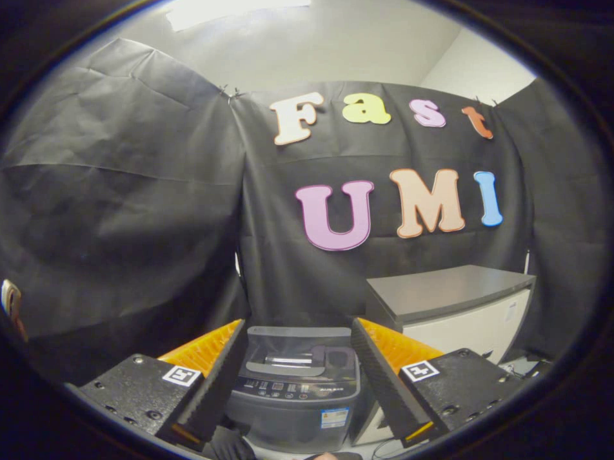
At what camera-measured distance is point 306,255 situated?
2.719 ft

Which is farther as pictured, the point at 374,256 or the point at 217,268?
the point at 374,256

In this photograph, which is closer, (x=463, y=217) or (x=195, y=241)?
(x=195, y=241)

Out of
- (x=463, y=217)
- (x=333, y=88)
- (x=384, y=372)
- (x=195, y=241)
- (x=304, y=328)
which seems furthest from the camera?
(x=333, y=88)

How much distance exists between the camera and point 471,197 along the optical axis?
707mm

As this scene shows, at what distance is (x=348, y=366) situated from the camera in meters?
0.410

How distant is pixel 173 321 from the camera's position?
0.411 meters

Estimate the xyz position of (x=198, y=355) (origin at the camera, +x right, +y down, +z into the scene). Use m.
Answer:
(-0.056, 0.075, 0.080)

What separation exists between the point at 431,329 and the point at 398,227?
552 mm

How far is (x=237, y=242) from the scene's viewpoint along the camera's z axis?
785mm

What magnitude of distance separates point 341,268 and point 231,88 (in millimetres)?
1252

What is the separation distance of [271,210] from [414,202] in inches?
22.44

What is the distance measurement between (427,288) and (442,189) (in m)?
0.569

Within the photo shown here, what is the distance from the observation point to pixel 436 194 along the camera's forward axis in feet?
2.389

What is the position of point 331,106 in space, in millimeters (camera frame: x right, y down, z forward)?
(118, -672, 834)

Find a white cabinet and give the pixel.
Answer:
(465, 314)

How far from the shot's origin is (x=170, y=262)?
43.6cm

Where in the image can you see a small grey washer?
(297,397)

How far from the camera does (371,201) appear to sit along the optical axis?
0.779 metres
